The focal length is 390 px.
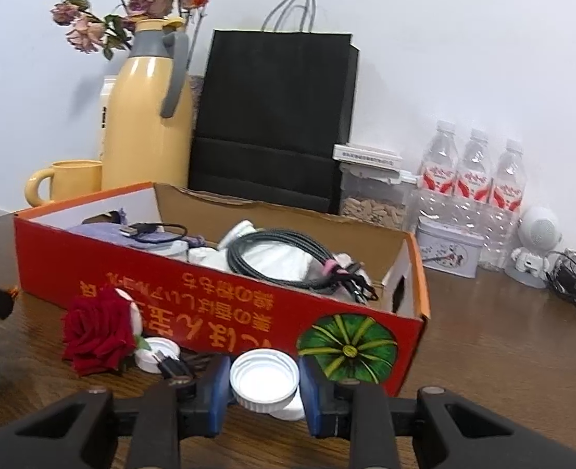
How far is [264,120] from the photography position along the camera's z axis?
622 millimetres

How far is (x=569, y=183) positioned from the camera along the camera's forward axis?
1.906 feet

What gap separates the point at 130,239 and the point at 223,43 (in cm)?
45.3

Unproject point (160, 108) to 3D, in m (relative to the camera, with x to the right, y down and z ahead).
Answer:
(-0.181, -0.185, 0.519)

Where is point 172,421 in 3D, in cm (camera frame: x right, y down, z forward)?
(-2.4, 3.8, 7.1)

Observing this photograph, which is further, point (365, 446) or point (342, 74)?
point (342, 74)

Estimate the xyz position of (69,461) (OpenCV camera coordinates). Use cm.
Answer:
(-3.7, 3.8, 4.9)

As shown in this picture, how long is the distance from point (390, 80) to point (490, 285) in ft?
1.289

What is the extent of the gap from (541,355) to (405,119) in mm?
468

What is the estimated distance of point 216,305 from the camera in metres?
0.235

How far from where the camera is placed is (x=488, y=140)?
2.025 feet

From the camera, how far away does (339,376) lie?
22.5cm

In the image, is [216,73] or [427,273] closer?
[427,273]

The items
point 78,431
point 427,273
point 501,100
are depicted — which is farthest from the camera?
point 501,100

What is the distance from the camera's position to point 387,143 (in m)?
0.678

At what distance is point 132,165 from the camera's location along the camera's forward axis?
535mm

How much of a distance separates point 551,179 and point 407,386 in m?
0.566

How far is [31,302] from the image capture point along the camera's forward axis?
280 millimetres

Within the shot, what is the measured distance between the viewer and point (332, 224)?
0.439m

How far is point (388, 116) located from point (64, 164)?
582mm

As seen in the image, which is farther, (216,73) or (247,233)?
(216,73)

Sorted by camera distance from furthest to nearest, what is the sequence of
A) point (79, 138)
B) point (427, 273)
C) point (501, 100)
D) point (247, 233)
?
point (79, 138) → point (501, 100) → point (427, 273) → point (247, 233)

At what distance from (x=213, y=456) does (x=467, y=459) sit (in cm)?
15.6
